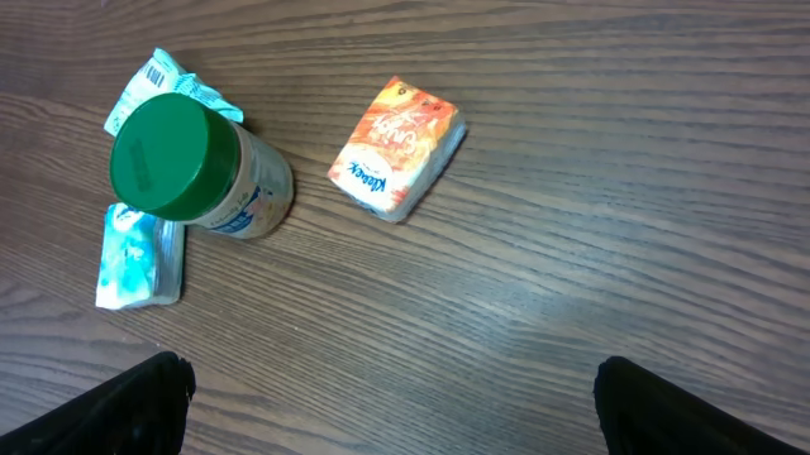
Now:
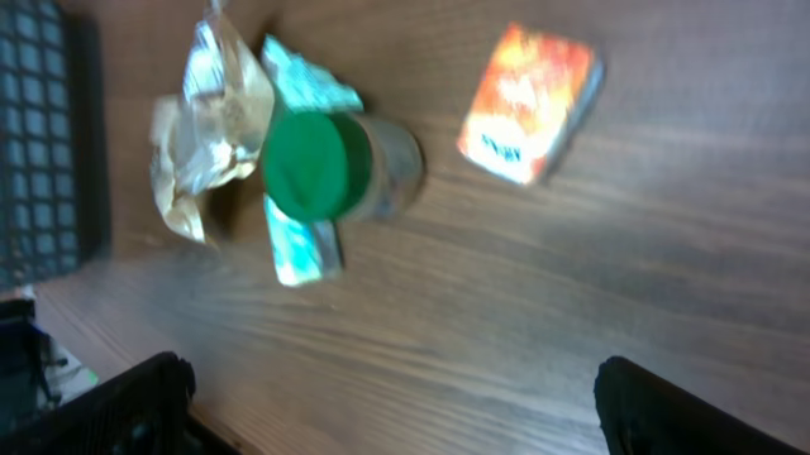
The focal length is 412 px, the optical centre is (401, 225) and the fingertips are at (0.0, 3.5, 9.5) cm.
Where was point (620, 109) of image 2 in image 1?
[476, 165]
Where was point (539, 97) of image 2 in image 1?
[408, 137]
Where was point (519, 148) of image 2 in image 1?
[384, 179]
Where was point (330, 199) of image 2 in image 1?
[180, 187]
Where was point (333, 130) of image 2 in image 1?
[202, 118]
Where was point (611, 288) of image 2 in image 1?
[454, 331]
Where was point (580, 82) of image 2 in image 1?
[443, 130]
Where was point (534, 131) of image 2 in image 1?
[399, 166]
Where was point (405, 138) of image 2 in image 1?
[280, 161]
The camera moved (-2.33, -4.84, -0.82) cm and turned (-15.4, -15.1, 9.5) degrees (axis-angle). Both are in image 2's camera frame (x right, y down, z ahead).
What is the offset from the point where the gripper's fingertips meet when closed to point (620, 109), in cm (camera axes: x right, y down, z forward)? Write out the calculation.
Same point in image 1: (476, 165)
Lens distortion: small
Without the rotation = (476, 165) rotated by (15.4, 15.1, -9.5) degrees = (586, 8)
Disparity in y = 8 - 109 = -101 px
Pixels from centre = 8 - 225 = -217 px
Depth = (focal length × move down - pixels from centre × move ahead) / disparity = (412 × (-4.84) - (-217) × (-0.82)) / (-101) = (-1994.08 - 177.94) / (-101) = -2172.02 / (-101) = 21.5 cm
Right of the camera ≈ 11.6 cm
Down from the camera ≈ -6.1 cm
From the fingertips = (right, down, depth) - fingertips = (11.6, -6.1, 21.5) - (0.0, 3.5, 9.5) = (11.6, -9.6, 12.0) cm
Between the fingers? no
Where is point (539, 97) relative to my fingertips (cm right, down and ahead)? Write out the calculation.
Same point in image 1: (408, 137)
Lens distortion: small
Without the rotation = (408, 137) rotated by (15.4, 15.1, -9.5) degrees = (499, -5)
Disparity in y = -5 - 97 = -102 px
Pixels from centre = -5 - 225 = -230 px
Depth = (focal length × move down - pixels from centre × move ahead) / disparity = (412 × (-4.84) - (-230) × (-0.82)) / (-102) = (-1994.08 - 188.6) / (-102) = -2182.68 / (-102) = 21.4 cm
Right of the camera = (x - centre x) × depth / focal length = (539 - 401) × 21.4 / 412 = 7.2 cm
Down from the camera = (y - centre y) × depth / focal length = (97 - 225) × 21.4 / 412 = -6.6 cm
From the fingertips = (right, down, depth) - fingertips = (7.2, -6.6, 21.4) - (0.0, 3.5, 9.5) = (7.2, -10.1, 11.9) cm
Between the fingers? no
